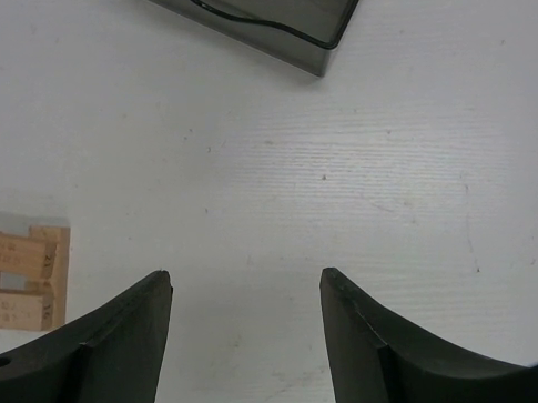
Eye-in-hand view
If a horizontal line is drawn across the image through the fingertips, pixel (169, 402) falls below it.
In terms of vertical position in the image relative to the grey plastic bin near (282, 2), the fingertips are further down.
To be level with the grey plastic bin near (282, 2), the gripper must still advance 23.7 centimetres.
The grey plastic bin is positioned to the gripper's right.
